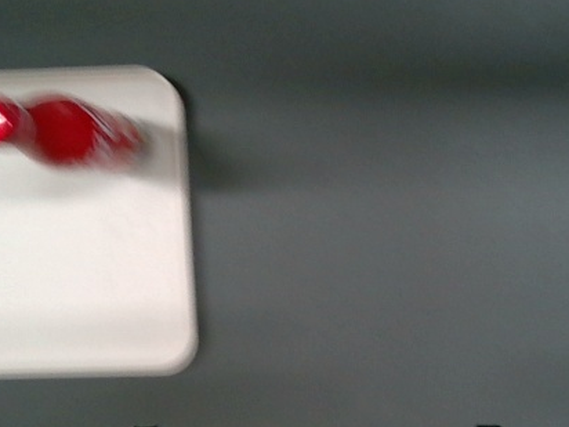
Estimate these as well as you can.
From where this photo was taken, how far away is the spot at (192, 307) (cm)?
49.2 cm

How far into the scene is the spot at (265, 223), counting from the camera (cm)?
48.3 cm

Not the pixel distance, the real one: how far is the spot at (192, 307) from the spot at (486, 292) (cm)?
26.8 cm

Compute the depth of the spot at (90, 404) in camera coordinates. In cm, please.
50.8 cm

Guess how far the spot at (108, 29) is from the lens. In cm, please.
49.3 cm

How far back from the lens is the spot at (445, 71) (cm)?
46.1 cm

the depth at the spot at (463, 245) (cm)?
46.4 cm

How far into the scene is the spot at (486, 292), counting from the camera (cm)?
46.2 cm

